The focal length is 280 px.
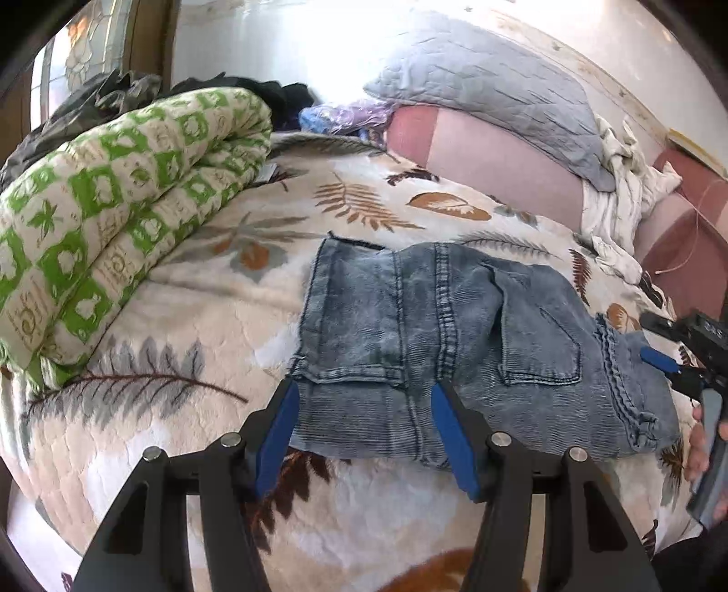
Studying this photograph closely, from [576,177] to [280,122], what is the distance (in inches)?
28.62

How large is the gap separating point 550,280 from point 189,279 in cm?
37.5

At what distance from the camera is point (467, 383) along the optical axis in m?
0.169

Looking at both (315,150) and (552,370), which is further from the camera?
(315,150)

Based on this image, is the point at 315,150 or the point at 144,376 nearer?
the point at 144,376

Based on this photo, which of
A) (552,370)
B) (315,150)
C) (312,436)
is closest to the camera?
(312,436)

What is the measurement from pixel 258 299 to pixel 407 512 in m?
0.182

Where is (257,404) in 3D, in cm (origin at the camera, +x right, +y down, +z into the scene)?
(-6.4, 5.4, 15.3)

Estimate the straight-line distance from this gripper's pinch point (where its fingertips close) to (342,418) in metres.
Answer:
0.026

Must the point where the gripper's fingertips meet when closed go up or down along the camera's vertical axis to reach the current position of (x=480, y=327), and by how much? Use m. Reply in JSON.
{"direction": "up", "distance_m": 0.026}

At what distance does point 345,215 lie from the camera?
34.3cm

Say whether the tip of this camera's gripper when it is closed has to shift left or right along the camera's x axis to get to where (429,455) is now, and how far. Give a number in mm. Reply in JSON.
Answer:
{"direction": "right", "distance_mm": 34}

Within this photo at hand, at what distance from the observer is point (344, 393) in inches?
5.88

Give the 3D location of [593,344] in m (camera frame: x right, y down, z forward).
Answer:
(0.231, 0.030, 0.209)

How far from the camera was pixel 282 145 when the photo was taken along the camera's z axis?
0.428 meters

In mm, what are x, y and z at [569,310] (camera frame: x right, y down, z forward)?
(226, -4, 245)

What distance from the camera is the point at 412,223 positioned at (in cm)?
36.8

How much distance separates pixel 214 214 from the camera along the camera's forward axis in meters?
0.292

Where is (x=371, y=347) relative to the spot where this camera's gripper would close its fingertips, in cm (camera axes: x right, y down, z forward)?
(0.5, -1.4, 3.8)

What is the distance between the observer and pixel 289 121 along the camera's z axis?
52.7 cm

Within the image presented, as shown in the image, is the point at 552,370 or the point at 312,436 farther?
the point at 552,370

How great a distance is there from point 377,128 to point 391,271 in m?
0.514

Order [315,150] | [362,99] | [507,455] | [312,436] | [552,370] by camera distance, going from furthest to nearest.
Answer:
1. [362,99]
2. [315,150]
3. [552,370]
4. [312,436]
5. [507,455]

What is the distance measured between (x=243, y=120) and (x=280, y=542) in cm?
43.9

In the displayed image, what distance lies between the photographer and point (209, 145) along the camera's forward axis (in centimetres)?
24.5

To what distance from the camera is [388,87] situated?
0.459 metres

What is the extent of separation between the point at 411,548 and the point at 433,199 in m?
0.489
